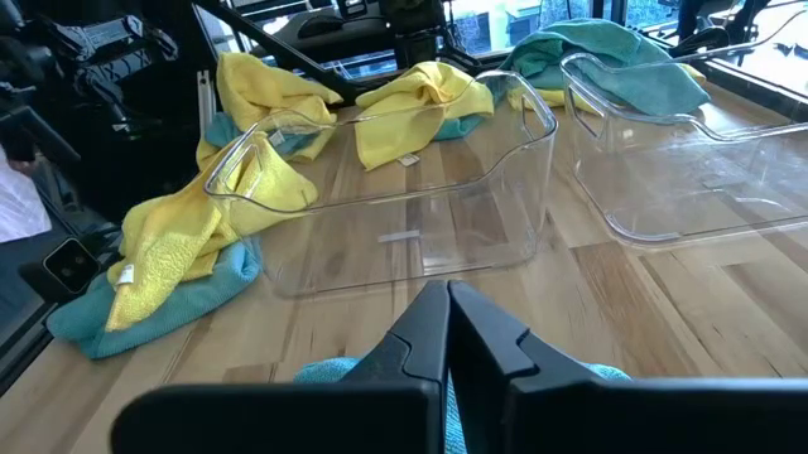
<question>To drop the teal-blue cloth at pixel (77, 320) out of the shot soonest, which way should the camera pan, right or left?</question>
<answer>right</answer>
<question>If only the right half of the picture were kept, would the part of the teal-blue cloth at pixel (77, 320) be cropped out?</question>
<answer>yes</answer>
